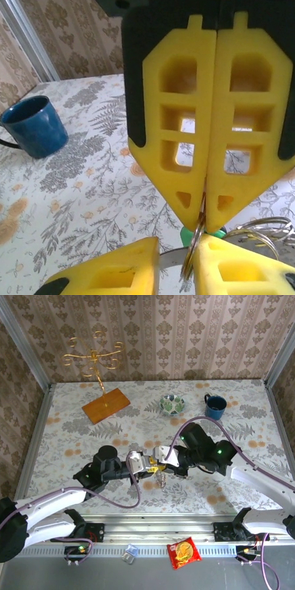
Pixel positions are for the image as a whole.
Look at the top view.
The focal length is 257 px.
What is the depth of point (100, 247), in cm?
31.0
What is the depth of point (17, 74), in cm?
71.6
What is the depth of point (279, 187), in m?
0.320
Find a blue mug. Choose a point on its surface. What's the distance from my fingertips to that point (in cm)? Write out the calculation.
Where the fingertips would meet: at (176, 247), depth ≈ 9.4 cm
Blue mug: at (28, 131), depth ≈ 42.8 cm
Ahead = object depth - fingertip depth = 42.8 - 9.4 = 33.4 cm
Right of the fingertips ≈ -24.2 cm
Down from the fingertips ≈ -7.3 cm
Distance = sqrt(ahead^2 + right^2 + down^2) = sqrt(33.4^2 + (-24.2)^2 + (-7.3)^2) = 41.9 cm
